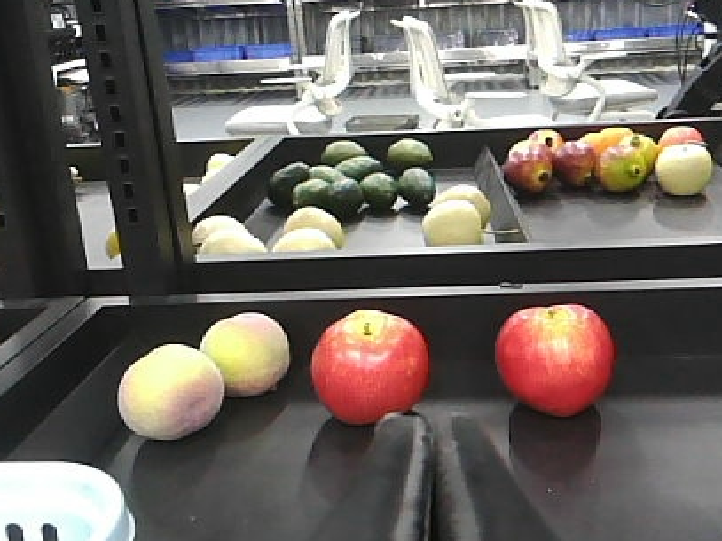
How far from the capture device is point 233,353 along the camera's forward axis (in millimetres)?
778

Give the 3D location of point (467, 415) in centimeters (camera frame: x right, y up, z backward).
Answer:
(9.0, -12.3, -74.0)

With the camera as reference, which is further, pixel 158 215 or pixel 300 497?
pixel 158 215

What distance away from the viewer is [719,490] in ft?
1.974

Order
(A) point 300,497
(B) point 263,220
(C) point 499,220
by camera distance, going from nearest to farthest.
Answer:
(A) point 300,497
(C) point 499,220
(B) point 263,220

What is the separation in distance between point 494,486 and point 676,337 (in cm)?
76.4

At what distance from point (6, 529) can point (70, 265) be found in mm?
557

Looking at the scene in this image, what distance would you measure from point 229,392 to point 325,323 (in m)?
0.111

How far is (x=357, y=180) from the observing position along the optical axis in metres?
1.428

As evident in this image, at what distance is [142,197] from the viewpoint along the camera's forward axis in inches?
33.89

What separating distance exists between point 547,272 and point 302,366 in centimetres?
27.3

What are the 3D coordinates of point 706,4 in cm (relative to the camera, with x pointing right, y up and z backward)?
(90.4, 69.8, -224.4)

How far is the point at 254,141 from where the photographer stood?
1.577 meters

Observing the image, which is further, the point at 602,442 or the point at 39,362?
the point at 39,362

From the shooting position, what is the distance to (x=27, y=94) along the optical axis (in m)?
0.881

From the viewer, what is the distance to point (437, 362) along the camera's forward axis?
2.734 ft

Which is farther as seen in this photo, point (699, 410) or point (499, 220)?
point (499, 220)

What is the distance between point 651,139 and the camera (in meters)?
1.503

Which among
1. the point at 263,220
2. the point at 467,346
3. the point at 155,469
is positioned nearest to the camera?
the point at 155,469

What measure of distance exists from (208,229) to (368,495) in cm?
100.2

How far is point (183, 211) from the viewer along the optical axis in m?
0.929

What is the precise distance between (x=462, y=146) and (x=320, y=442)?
3.144 ft

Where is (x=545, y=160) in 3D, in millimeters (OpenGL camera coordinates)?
(288, 173, -1358)
